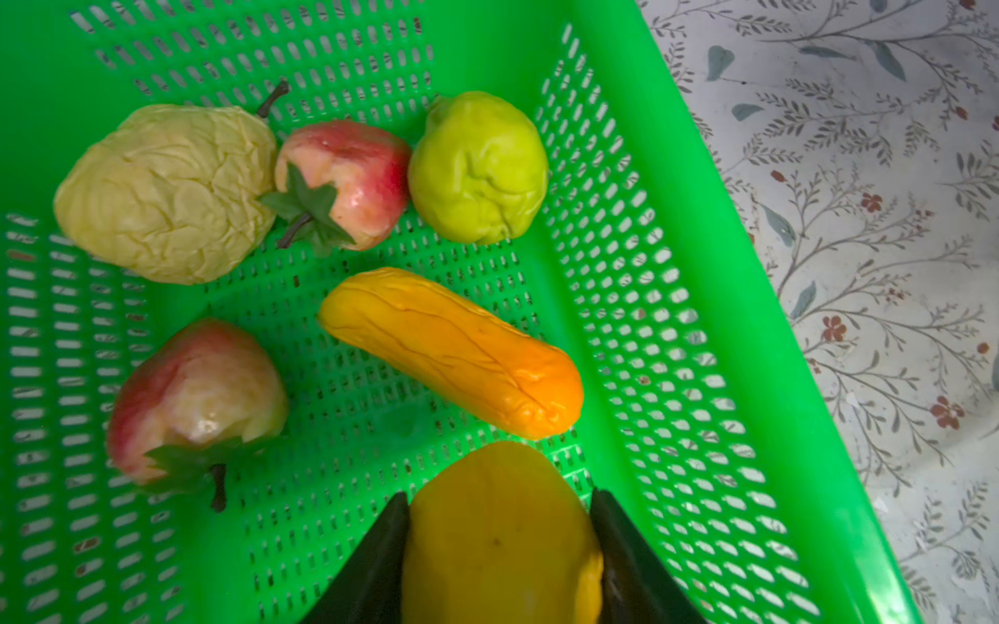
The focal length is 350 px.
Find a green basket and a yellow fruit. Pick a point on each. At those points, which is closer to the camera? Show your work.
Green basket: at (703, 271), depth ≈ 11.3 cm
Yellow fruit: at (500, 545), depth ≈ 7.6 cm
Compare the depths: 7.6 < 11.3
Closer to the camera: yellow fruit
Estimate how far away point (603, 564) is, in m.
0.082
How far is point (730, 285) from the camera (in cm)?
10.9
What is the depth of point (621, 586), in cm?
7.5
